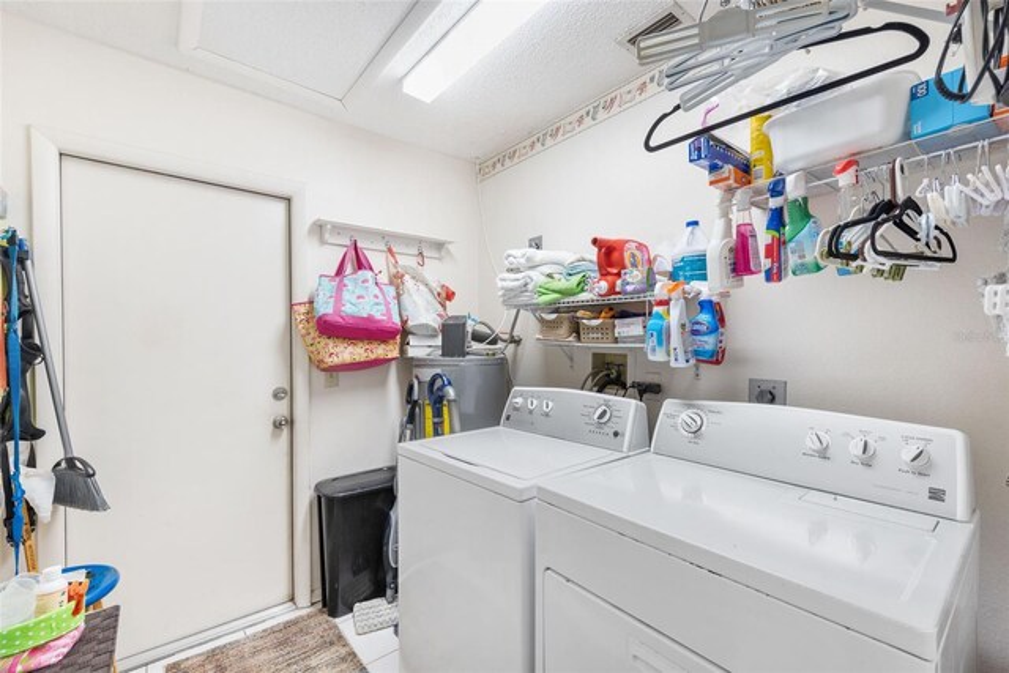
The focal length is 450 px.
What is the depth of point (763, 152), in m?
1.26
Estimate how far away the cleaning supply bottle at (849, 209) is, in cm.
107.8
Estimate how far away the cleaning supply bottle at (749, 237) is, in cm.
131.8
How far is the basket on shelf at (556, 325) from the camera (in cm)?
193.8
